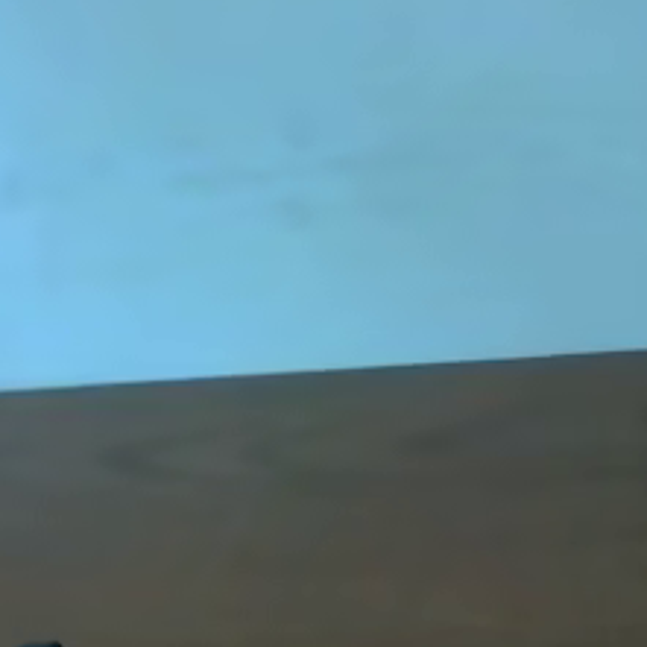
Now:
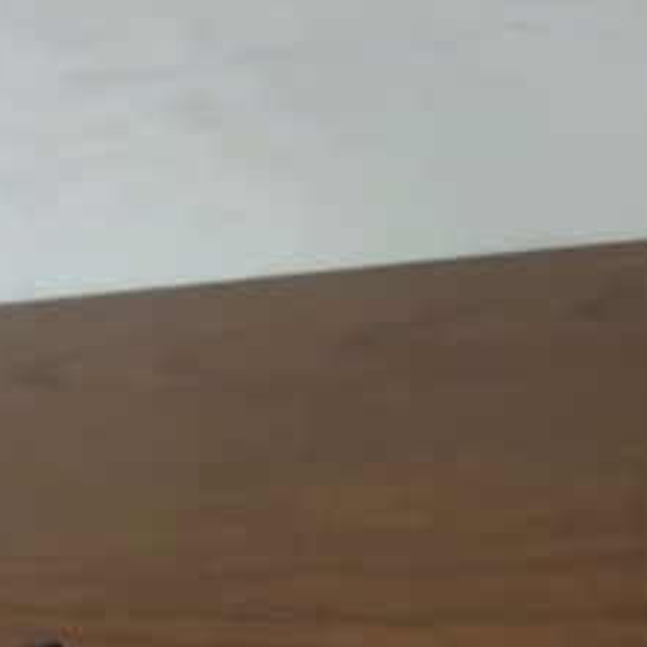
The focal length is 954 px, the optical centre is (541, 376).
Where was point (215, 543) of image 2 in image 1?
[293, 634]
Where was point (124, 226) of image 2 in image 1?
[216, 316]
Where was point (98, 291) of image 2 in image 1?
[187, 375]
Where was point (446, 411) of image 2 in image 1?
[520, 512]
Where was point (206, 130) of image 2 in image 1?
[300, 229]
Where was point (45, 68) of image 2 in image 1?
[156, 168]
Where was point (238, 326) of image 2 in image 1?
[319, 416]
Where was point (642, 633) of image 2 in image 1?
out of view
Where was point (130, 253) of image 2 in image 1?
[220, 341]
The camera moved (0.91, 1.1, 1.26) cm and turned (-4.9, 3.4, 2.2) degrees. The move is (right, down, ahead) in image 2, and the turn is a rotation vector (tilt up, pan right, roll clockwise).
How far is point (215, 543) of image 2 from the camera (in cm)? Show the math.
In image 1: (293, 634)
Lens distortion: small
Without the rotation = (293, 634) rotated by (4.9, -3.4, -2.2) degrees = (246, 562)
Shift in x = 246 - 215 = 31 px
Pixels from centre = 246 - 541 = -295 px
Depth = (focal length × move right - pixels from centre × move ahead) / shift = (954 × 0.91 - (-295) × 1.26) / 31 = (868.14 - (-371.7)) / 31 = 1239.84 / 31 = 40.0 cm
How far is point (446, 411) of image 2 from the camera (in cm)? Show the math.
In image 1: (520, 512)
Lens distortion: small
Without the rotation = (520, 512) rotated by (4.9, -3.4, -2.2) degrees = (467, 432)
Shift in x = 467 - 446 = 21 px
Pixels from centre = 467 - 541 = -74 px
Depth = (focal length × move right - pixels from centre × move ahead) / shift = (954 × 0.91 - (-74) × 1.26) / 21 = (868.14 - (-93.24)) / 21 = 961.38 / 21 = 45.8 cm
